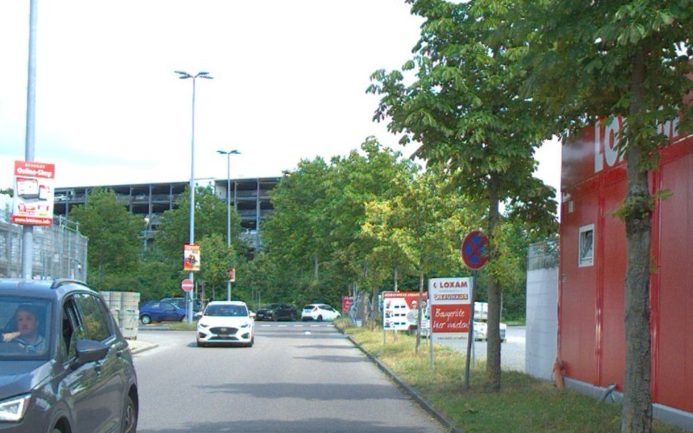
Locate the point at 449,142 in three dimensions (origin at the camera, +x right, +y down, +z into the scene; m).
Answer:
(1.49, -1.01, 16.66)

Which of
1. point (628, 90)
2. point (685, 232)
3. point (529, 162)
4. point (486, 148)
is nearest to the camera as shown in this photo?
point (628, 90)

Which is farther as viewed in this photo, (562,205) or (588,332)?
(562,205)

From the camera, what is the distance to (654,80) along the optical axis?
970 centimetres

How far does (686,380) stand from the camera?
38.5 ft

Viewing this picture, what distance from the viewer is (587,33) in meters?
9.73

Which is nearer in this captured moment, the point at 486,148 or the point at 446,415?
the point at 446,415

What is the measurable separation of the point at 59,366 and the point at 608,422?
6.54 metres

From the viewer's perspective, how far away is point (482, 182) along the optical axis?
18477 mm

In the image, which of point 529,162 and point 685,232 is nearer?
point 685,232

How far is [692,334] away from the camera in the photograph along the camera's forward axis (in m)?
11.5

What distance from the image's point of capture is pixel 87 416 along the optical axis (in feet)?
26.6

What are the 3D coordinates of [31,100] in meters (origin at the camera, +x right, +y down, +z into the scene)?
(-6.43, -2.24, 23.81)

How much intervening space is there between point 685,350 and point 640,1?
4.28m

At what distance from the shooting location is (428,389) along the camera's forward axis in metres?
18.5

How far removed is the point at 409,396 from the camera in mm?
18488

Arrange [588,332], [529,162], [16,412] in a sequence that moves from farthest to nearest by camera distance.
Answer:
[529,162] → [588,332] → [16,412]

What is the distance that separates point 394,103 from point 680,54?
734 centimetres

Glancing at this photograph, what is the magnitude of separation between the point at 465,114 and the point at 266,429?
536 cm

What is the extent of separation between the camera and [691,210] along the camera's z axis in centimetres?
1174

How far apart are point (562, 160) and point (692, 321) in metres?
6.36

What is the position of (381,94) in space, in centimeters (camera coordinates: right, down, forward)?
(51, -170, 1706)

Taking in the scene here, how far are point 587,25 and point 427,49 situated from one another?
26.5 feet
